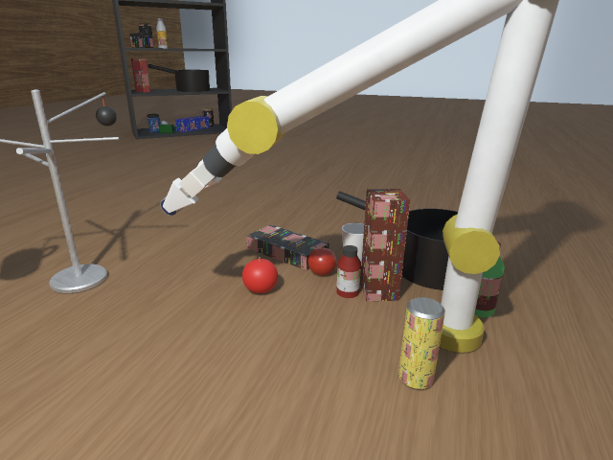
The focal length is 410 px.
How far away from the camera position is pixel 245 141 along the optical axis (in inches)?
23.27

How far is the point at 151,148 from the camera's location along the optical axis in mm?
2160

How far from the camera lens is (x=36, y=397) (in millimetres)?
605

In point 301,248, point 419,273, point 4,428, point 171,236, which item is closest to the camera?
point 4,428

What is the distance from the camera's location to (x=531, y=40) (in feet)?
1.73

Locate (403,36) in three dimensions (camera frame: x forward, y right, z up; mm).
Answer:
(536, 126, 249)

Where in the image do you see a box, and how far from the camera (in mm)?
[284, 245], 999 mm

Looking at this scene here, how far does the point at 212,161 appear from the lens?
647 mm

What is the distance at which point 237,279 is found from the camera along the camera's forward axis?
924 mm

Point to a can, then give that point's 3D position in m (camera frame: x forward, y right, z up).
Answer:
(420, 342), at (0.589, 0.163, -0.160)

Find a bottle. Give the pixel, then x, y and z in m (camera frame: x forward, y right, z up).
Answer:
(349, 273), at (0.835, 0.086, -0.088)

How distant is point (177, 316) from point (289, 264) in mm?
298

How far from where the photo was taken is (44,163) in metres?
0.82

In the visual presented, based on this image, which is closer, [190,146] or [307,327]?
[307,327]

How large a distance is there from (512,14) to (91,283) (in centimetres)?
88.6

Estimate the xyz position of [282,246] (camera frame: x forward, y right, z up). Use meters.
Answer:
(0.993, -0.058, -0.040)

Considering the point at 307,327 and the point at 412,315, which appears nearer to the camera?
the point at 412,315

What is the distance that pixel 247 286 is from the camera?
2.780 feet

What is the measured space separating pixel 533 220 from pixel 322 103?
974 millimetres

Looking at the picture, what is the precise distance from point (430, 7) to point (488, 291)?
504 millimetres
